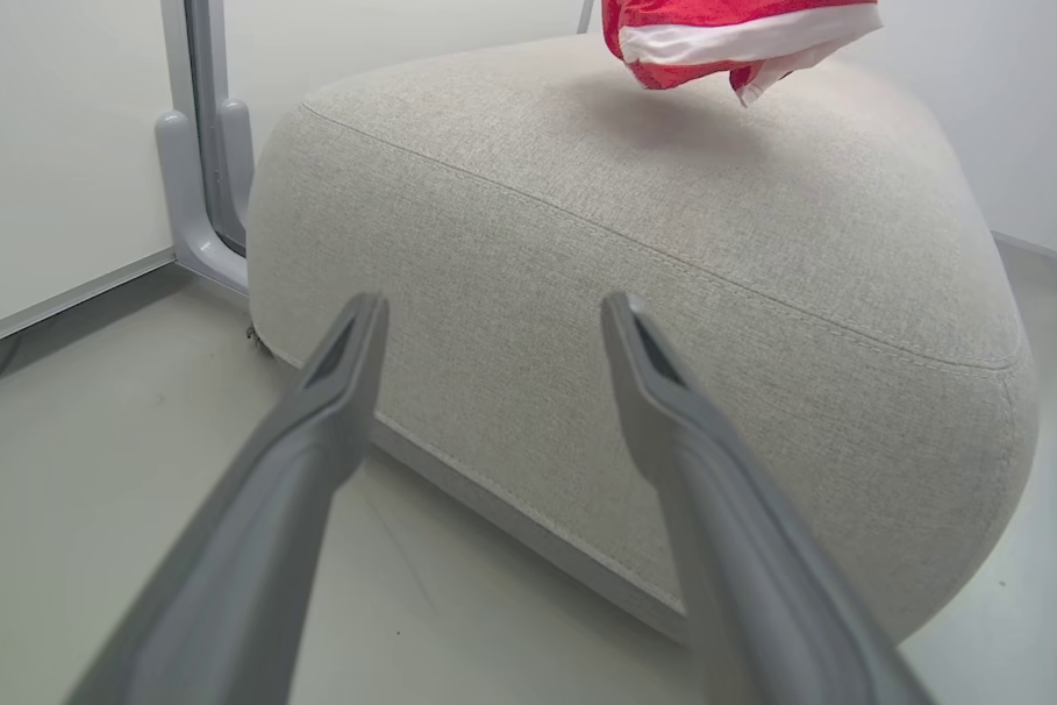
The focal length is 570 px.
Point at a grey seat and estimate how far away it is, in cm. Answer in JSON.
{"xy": [700, 216], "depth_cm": 32.6}
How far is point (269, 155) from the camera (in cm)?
44.8
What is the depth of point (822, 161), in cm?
40.7
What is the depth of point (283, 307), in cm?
47.5
